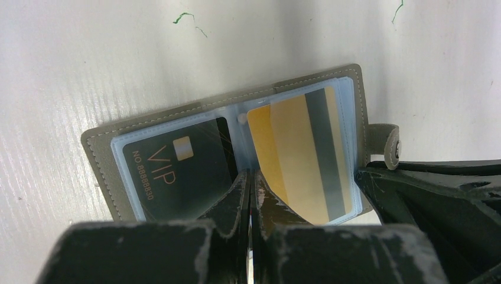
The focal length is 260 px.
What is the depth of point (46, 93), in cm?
12.0
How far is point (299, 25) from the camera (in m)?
0.148
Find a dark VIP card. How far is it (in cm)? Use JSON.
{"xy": [177, 168], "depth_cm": 13.4}
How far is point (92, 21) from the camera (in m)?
0.120
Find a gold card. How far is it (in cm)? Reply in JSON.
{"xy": [301, 154], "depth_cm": 15.0}
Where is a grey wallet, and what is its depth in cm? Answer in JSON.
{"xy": [99, 155], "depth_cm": 13.1}
